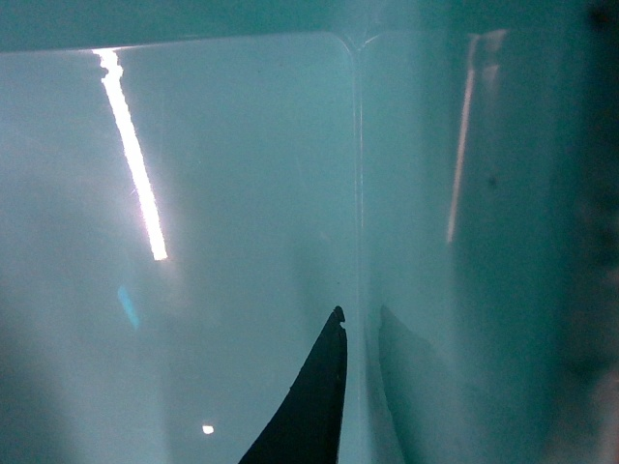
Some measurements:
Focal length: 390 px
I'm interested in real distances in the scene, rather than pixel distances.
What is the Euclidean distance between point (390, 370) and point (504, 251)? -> 5.0 cm
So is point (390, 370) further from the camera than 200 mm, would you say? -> No
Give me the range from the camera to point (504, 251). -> 6.1 cm
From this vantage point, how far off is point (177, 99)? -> 10.1 cm
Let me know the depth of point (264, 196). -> 11.0 cm
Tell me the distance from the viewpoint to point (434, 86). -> 6.8 cm
